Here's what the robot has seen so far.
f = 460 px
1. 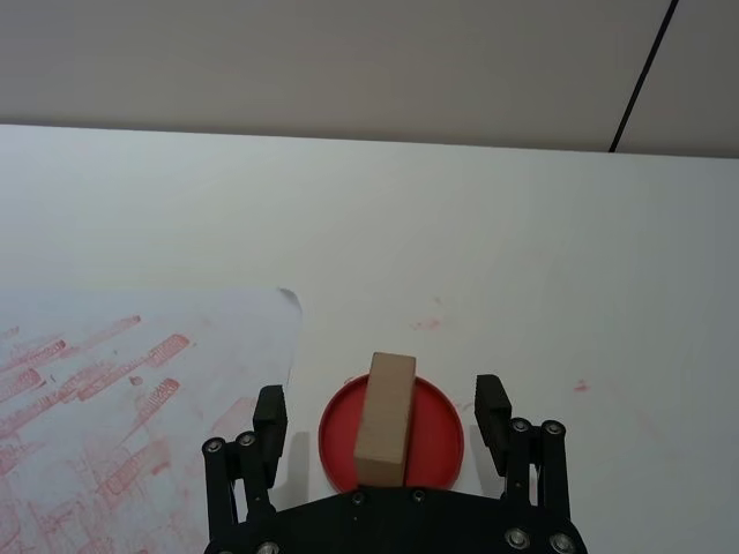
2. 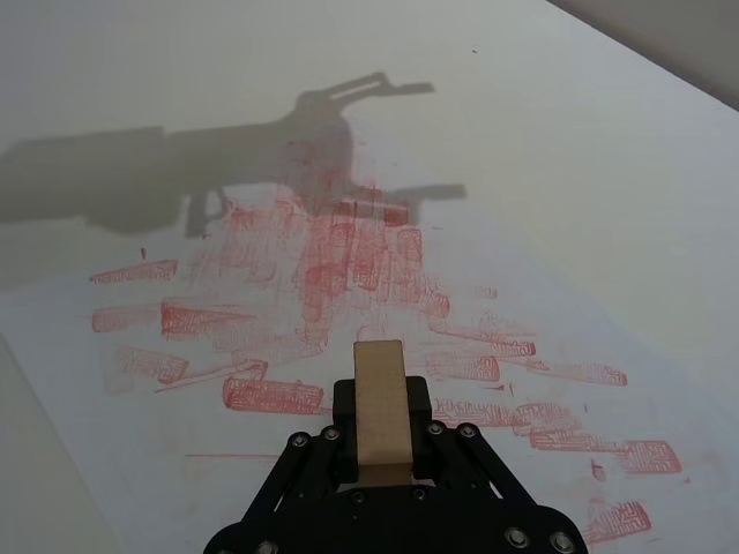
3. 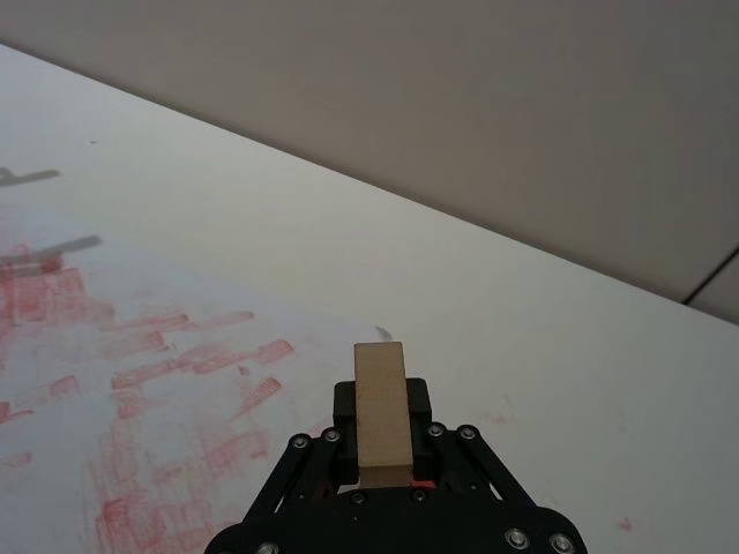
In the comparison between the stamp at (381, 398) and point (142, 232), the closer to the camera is the stamp at (381, 398).
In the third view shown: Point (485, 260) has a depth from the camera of 14 in.
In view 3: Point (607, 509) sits 10 in from the camera.
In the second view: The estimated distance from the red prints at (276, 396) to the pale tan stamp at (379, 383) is 2 in.
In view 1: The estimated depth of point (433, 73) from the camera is 13 in.
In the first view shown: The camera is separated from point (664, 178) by 13 in.
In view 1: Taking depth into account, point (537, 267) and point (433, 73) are 6 in apart.
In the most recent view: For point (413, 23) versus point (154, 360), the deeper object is point (413, 23).
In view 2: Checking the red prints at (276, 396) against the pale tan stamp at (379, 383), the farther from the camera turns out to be the red prints.
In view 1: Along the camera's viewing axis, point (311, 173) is 13 in out.
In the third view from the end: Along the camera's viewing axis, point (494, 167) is 13 in out.
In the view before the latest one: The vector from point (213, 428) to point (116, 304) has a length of 3 in.
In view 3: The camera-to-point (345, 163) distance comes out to 17 in.
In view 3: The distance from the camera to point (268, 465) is 9 in.
